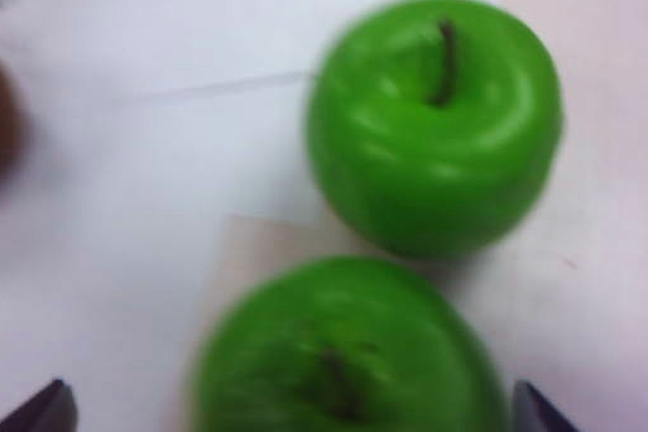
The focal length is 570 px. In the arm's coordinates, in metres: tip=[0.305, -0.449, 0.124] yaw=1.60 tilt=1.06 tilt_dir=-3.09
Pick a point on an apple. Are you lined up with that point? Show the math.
Apple: pixel (433, 114)
Going straight down, the gripper lands at: (306, 419)
Gap right in the picture ≈ 0.031 m
Gap up in the picture ≈ 0.075 m
Picture right, in the arm's axes = (cos(yaw), sin(yaw)) = (cos(1.60), sin(1.60)) = (-0.029, 1.000)
Picture up, in the arm's axes = (-sin(yaw), cos(yaw)) = (-1.000, -0.029)
Move = gap right · picture right + gap up · picture up = 0.031 · (-0.029, 1.000) + 0.075 · (-1.000, -0.029) = (-0.076, 0.029) m
Target = tip + move = (0.305, -0.449) + (-0.076, 0.029) = (0.229, -0.420) m
Distance to move = √((-0.076)² + 0.029²) = 0.081 m
Lined up (within 0.02 m)? 0.081 ≥ 0.02, so no
